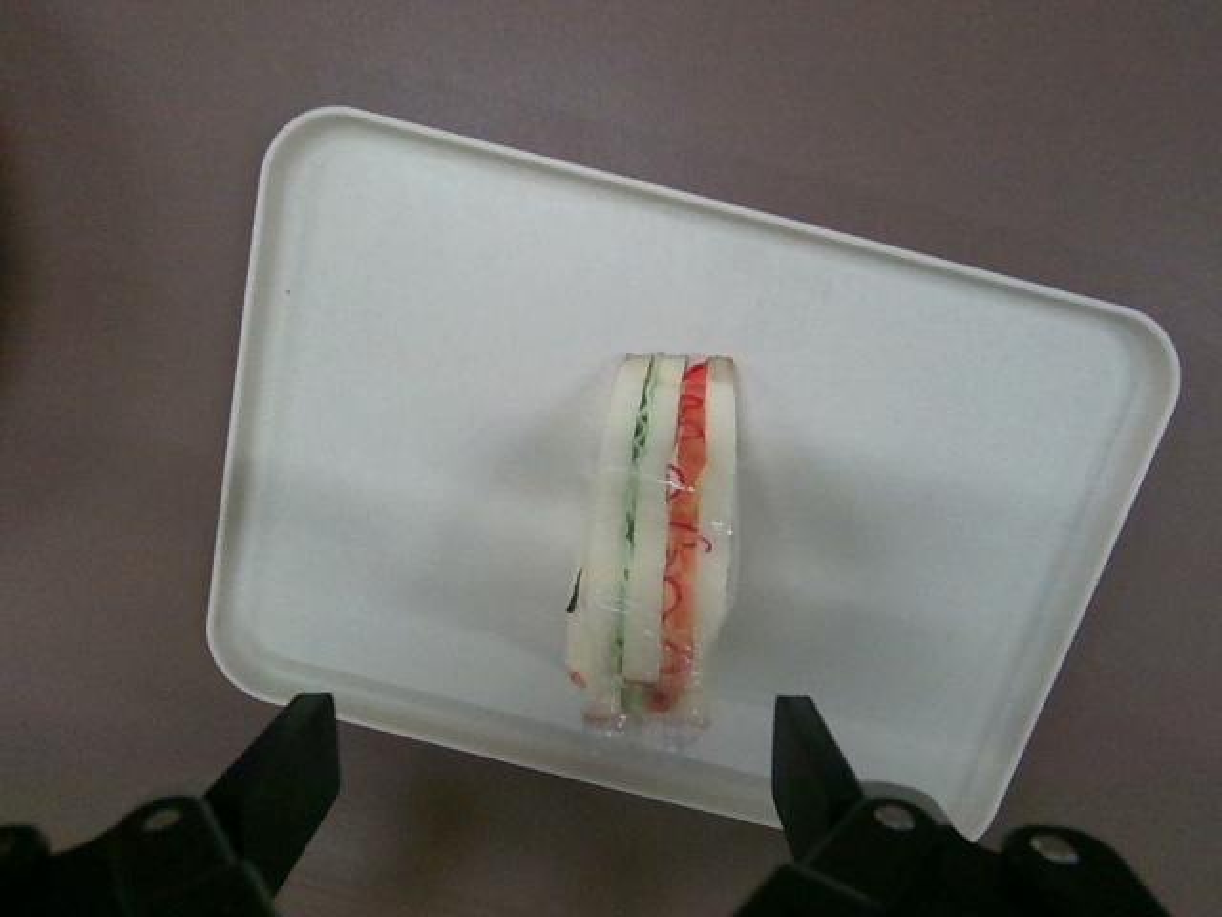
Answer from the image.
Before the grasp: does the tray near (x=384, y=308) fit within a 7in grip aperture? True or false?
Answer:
False.
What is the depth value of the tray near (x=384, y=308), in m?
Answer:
It's 0.32m away.
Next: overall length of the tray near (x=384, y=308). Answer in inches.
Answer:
around 15in
